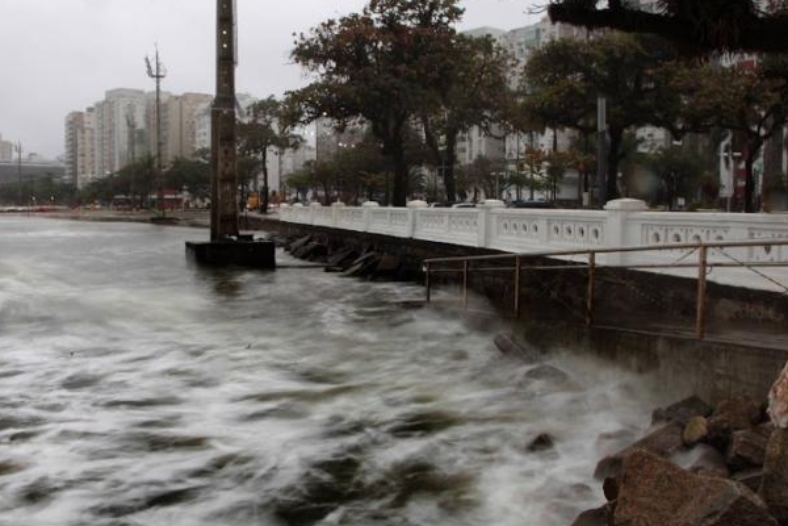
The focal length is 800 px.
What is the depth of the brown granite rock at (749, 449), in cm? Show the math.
Endpoints: (724, 453), (765, 453)
Real size ≈ 27.2 cm
Size in the image = 765 − 724 = 41 px
Depth = focal length × real size ÷ size in the image = 800 × 27.2 ÷ 41 = 530.7 cm
